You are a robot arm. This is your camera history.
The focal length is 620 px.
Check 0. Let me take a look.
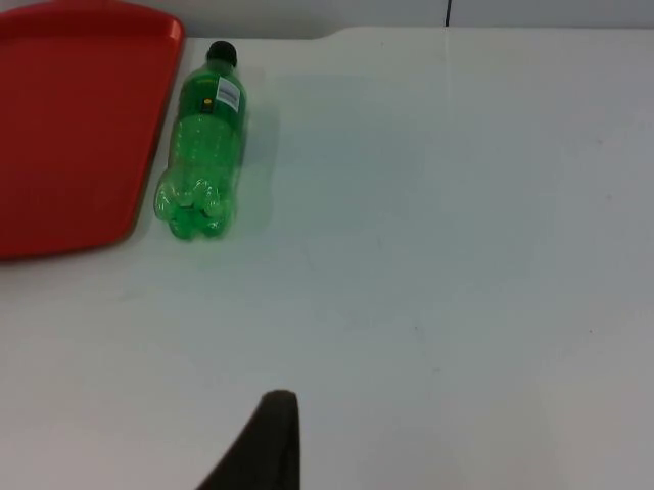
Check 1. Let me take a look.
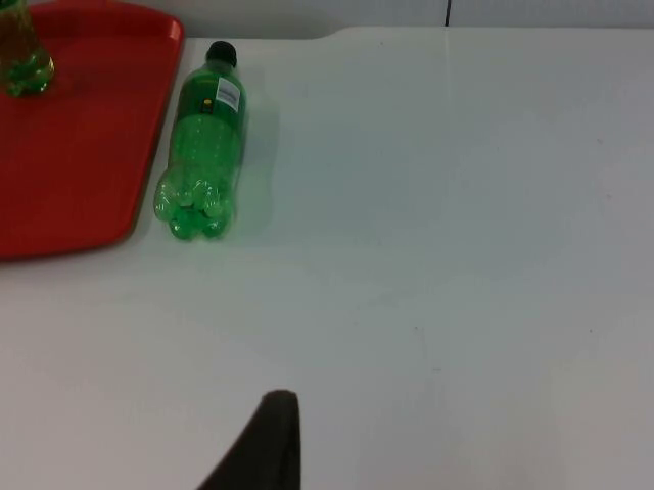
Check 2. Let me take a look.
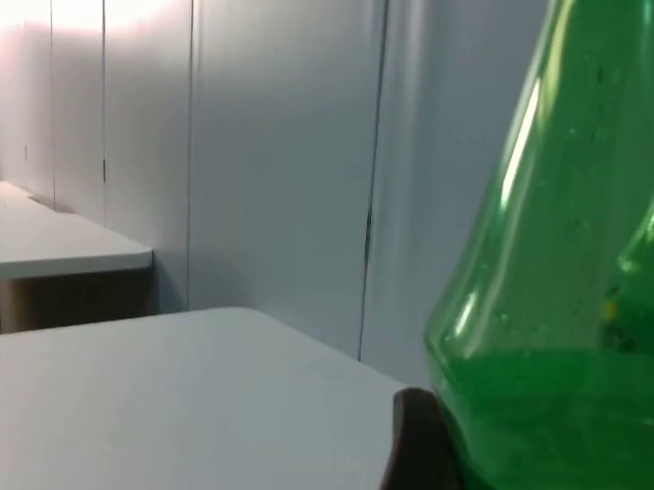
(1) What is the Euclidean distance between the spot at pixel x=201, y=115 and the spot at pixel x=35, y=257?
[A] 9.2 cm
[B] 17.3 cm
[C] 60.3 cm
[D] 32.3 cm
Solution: D
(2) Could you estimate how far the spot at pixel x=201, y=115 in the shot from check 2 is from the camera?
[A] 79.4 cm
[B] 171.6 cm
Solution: A
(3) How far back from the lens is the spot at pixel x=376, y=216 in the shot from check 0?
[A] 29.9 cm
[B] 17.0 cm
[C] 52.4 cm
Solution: C
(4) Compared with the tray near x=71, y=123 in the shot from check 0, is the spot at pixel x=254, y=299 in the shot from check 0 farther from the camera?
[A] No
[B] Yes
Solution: A
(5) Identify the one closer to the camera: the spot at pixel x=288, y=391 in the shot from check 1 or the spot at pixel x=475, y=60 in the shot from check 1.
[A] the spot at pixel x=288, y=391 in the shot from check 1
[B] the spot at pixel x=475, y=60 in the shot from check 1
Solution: A
